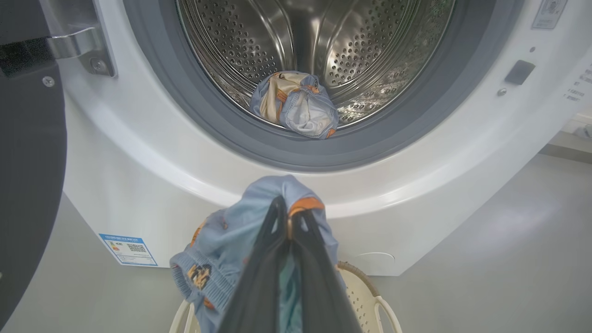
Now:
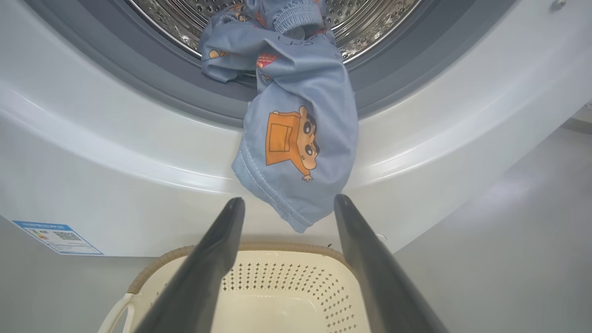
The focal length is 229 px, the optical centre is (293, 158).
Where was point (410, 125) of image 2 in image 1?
[403, 169]
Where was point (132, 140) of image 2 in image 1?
[208, 176]
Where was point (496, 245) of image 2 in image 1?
[494, 272]
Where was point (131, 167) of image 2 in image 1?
[204, 195]
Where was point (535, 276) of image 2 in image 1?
[533, 302]
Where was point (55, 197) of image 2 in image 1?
[143, 216]
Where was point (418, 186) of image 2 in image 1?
[412, 214]
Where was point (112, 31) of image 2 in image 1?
[214, 112]
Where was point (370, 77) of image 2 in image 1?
[373, 137]
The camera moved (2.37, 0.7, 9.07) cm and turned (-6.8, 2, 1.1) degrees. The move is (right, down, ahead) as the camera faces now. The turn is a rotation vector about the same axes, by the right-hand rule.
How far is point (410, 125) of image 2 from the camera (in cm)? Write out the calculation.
Same point in image 1: (403, 169)
Lens distortion: small
Without the rotation = (403, 169) rotated by (6.8, -2, -1.1) degrees = (393, 140)
Parallax in x = 393 - 410 = -17 px
Pixels from centre = 393 - 293 = 100 px
Depth = (focal length × move right - pixels from centre × move ahead) / parallax = (229 × 2.37 - 100 × 9.07) / (-17) = (542.73 - 907) / (-17) = -364.27 / (-17) = 21.4 cm
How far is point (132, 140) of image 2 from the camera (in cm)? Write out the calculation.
Same point in image 1: (208, 176)
Lens distortion: small
Without the rotation = (208, 176) rotated by (6.8, -2, -1.1) degrees = (199, 151)
Parallax in x = 199 - 132 = 67 px
Pixels from centre = 199 - 293 = -94 px
Depth = (focal length × move right - pixels from centre × move ahead) / parallax = (229 × 2.37 - (-94) × 9.07) / 67 = (542.73 - (-852.58)) / 67 = 1395.31 / 67 = 20.8 cm
